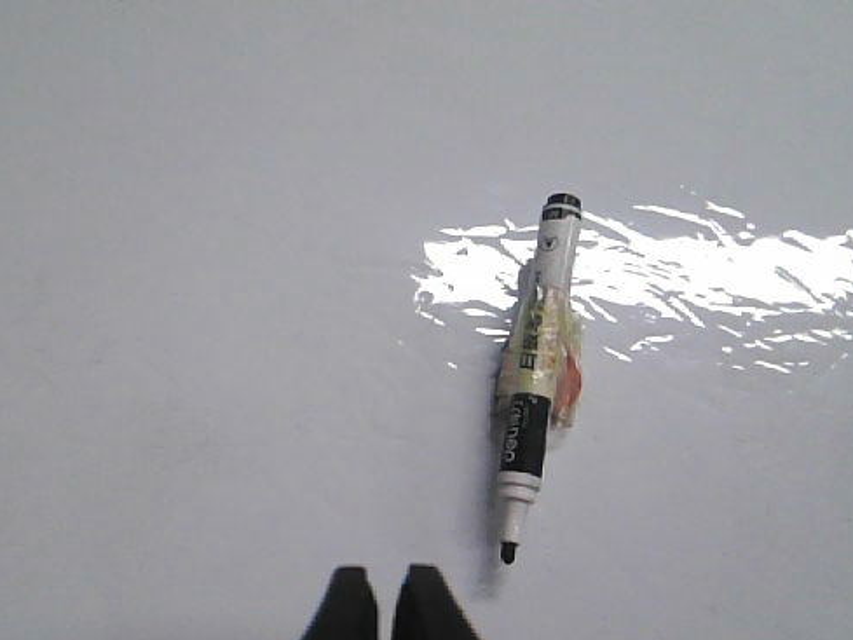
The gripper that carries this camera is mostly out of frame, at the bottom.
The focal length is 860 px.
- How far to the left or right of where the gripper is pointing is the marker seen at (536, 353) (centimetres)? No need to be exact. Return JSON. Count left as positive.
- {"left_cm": -5}
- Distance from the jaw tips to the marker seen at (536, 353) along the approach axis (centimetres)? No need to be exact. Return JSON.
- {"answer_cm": 19}
